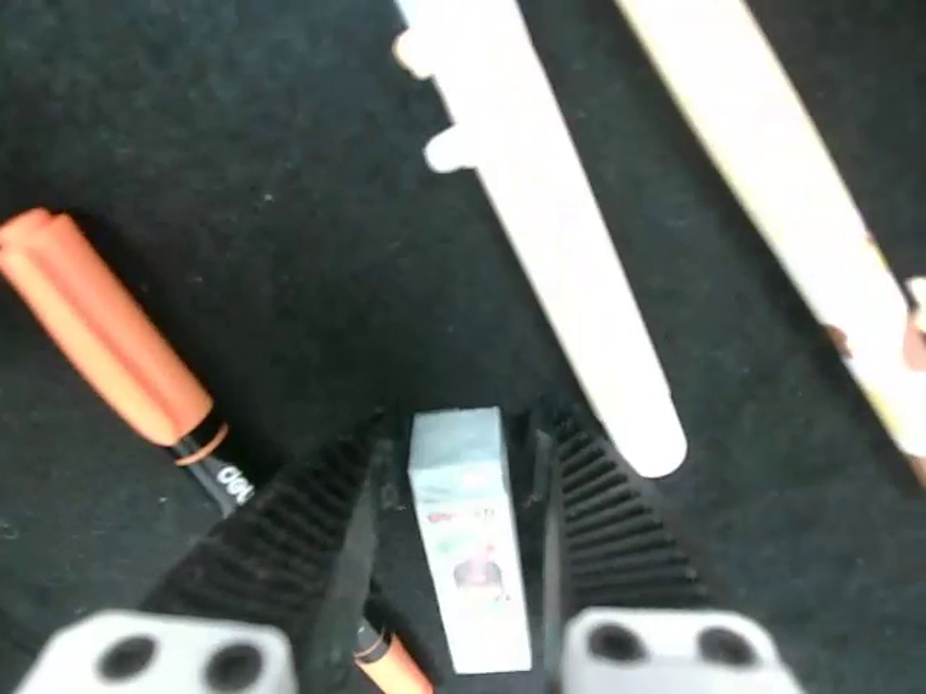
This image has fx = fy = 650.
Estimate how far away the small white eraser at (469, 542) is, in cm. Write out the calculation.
Actual span ~ 1.7 cm
Opposite edges: (424, 548), (516, 536)
Apparent span = sqrt((516 - 424)**2 + (548 - 536)**2) = 93 px
Distance from the camera = focal length * actual span / apparent span = 650 * 1.7 / 93 = 11.9 cm
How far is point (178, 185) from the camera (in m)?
0.100
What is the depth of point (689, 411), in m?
0.115
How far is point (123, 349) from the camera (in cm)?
10.5
